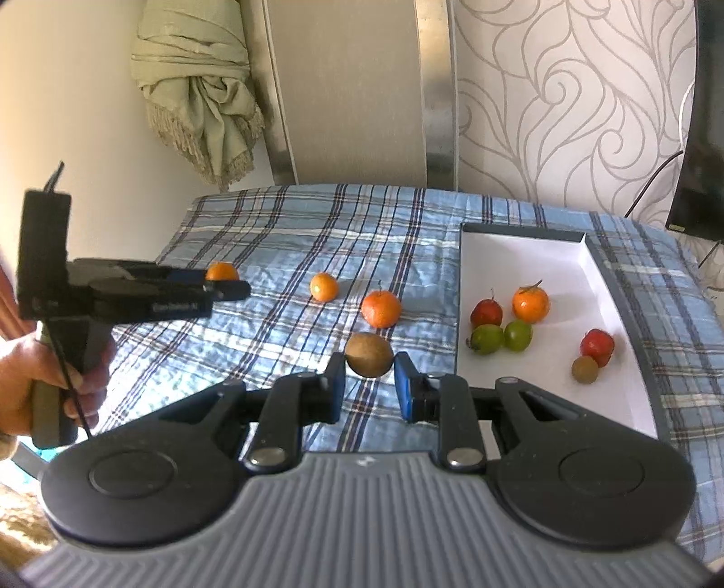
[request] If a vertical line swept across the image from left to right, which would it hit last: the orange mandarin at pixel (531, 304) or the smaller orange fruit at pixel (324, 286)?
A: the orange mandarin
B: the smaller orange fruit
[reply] A
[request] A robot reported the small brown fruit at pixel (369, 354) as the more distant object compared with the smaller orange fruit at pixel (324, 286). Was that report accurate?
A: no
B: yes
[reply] A
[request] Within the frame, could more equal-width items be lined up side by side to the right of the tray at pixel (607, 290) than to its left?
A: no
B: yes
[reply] A
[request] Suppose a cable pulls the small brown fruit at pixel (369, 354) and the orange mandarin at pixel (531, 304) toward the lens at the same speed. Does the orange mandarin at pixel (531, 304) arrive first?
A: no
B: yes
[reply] A
